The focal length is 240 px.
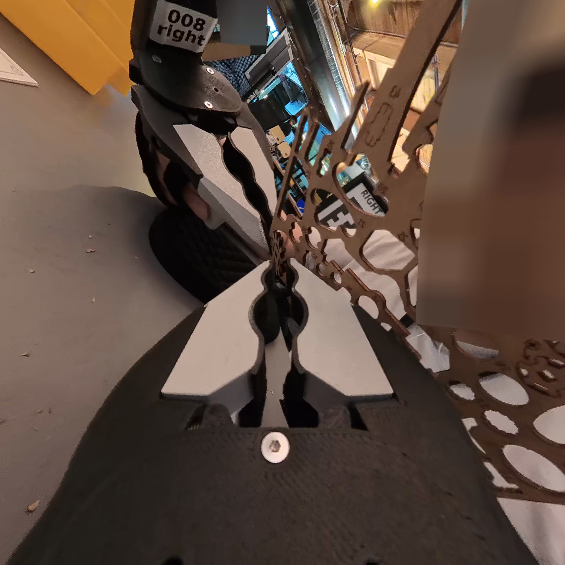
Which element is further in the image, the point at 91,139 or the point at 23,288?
the point at 91,139

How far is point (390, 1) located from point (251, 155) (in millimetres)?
5850

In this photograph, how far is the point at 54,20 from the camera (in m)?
0.206

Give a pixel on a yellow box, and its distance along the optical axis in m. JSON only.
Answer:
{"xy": [82, 39], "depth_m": 0.218}

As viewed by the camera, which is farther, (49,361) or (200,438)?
(49,361)

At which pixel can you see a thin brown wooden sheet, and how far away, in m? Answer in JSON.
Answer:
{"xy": [406, 202], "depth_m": 0.079}

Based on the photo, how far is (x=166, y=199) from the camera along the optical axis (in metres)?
0.215

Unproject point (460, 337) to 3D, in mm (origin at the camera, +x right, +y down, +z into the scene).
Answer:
(58, 18, 77)

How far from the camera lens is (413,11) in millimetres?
3465

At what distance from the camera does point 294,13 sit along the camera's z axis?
4600 mm

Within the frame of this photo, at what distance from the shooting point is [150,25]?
5.91 inches

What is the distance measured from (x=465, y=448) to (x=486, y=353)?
0.038 meters

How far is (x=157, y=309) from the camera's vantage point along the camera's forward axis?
17.2 centimetres

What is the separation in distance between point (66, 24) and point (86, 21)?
0.057ft

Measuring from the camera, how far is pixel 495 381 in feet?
0.805

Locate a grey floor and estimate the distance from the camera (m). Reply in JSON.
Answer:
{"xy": [61, 275], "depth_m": 0.129}

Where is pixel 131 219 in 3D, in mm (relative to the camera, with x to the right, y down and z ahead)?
(-128, -54, 201)

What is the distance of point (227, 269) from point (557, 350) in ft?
0.787

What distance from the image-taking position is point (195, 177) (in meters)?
0.150

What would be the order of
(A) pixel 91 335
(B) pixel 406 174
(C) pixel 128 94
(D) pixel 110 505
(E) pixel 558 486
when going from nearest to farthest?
(D) pixel 110 505 < (B) pixel 406 174 < (A) pixel 91 335 < (E) pixel 558 486 < (C) pixel 128 94
